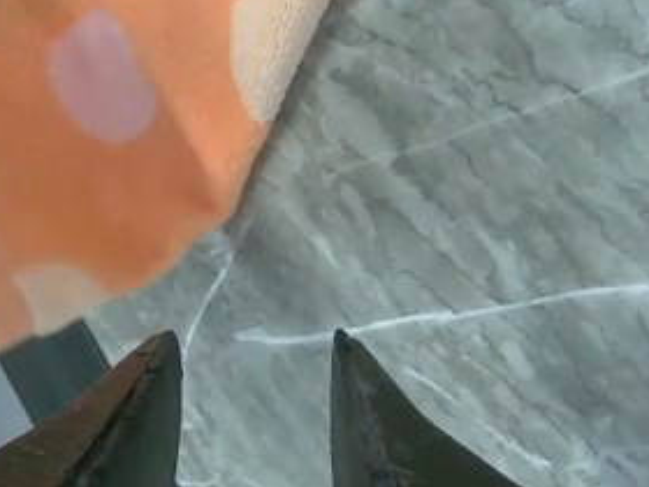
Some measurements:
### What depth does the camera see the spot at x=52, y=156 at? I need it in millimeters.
About 256mm

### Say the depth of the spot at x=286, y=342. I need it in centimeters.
About 27.7cm

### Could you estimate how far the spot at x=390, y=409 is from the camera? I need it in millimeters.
About 109mm

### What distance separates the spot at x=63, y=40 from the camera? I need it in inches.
About 10.4in

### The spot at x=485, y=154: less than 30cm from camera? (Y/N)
Y

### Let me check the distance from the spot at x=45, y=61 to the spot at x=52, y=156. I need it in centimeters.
About 2.9cm

